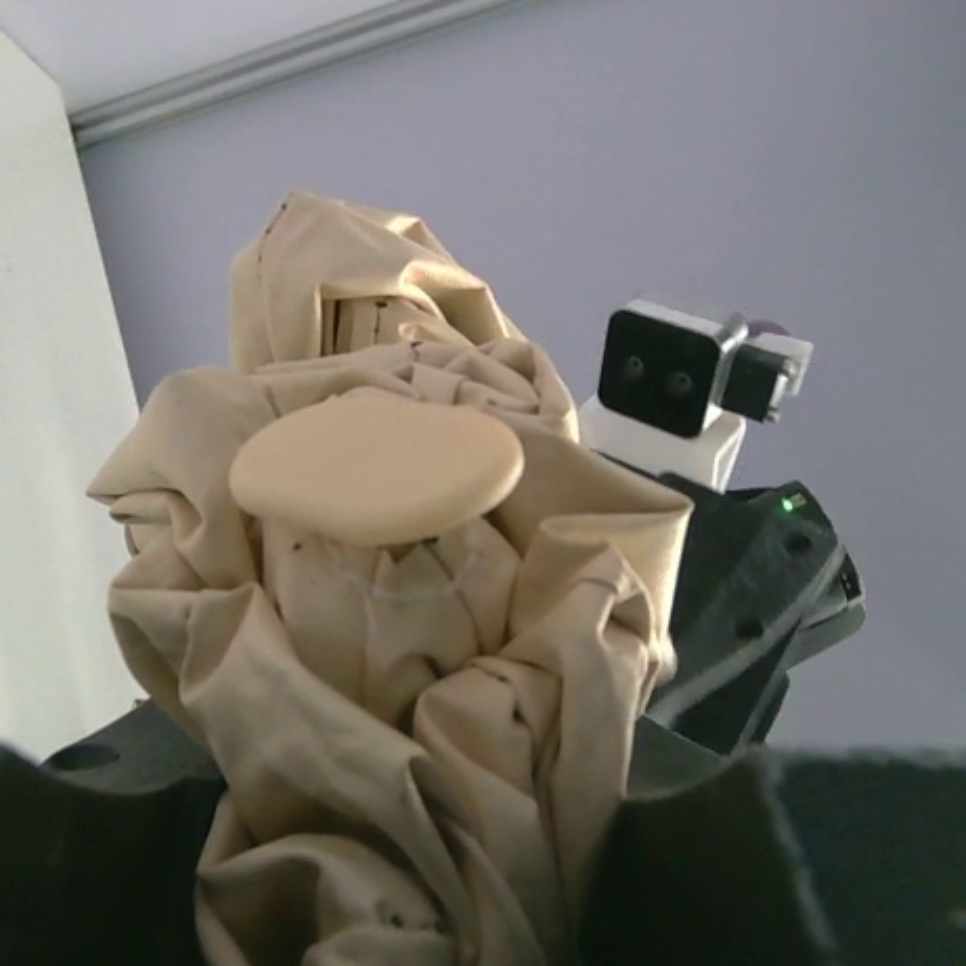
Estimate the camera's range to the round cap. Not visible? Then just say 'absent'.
Approximately 8.5 centimeters.
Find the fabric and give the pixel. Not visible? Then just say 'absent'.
(397, 629)
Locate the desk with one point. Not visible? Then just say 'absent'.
absent
